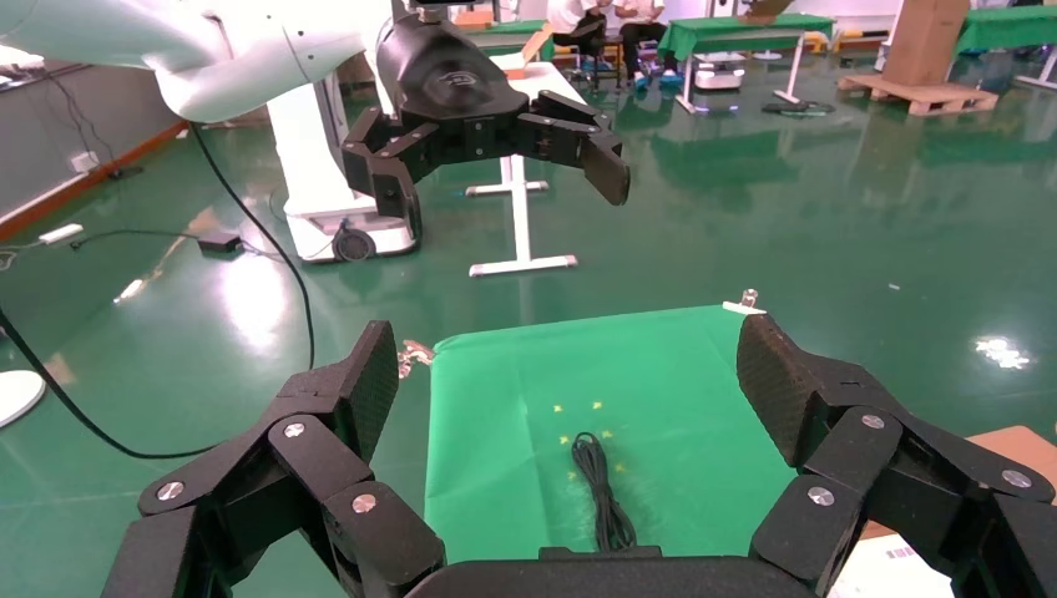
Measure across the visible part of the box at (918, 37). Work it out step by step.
True size ≈ 28.8 cm
Endpoints: (895, 30), (953, 49)
Size in the image = √((953 − 895)² + (49 − 30)²) = 61 px
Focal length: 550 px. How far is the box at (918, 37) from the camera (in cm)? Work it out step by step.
Distance = focal length × true size / size in the image = 550 × 28.8 / 61 = 259.7 cm
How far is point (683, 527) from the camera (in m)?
0.653
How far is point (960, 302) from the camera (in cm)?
112.7
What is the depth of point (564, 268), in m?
1.329
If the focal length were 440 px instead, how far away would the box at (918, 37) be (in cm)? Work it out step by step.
Distance = focal length × true size / size in the image = 440 × 28.8 / 61 = 207.7 cm
